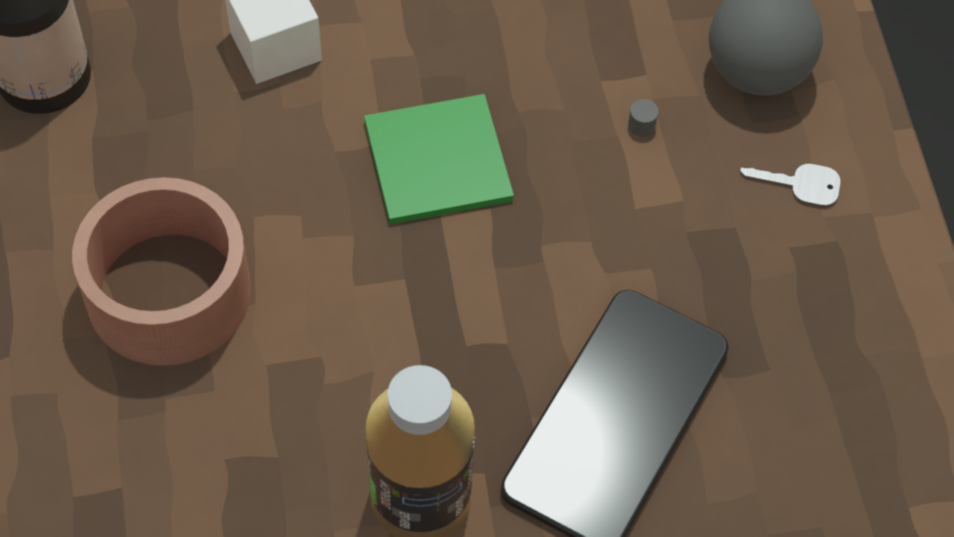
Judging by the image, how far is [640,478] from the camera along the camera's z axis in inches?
37.99

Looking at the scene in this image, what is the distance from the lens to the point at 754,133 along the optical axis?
1086mm

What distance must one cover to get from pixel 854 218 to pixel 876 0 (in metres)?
1.332

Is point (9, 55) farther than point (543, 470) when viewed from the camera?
Yes

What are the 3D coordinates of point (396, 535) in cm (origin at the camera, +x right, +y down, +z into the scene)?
(-4.2, 13.9, 95.1)

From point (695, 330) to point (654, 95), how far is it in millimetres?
165

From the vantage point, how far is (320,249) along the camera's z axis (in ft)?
3.412

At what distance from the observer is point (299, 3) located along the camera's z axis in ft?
3.523

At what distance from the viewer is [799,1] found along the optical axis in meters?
1.057

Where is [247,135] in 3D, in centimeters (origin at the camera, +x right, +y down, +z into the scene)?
(-13.5, -7.8, 107.8)

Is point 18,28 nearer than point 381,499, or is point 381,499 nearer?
point 381,499

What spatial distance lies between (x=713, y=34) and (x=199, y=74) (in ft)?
1.008

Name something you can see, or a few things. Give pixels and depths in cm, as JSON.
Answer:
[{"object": "bottle", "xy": [420, 455], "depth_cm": 87.3}]

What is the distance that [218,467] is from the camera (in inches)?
38.26

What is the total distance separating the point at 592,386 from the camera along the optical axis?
99.1cm

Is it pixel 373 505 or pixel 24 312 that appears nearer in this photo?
pixel 373 505

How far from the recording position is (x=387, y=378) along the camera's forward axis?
1000 millimetres

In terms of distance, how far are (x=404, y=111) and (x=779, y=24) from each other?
0.224m
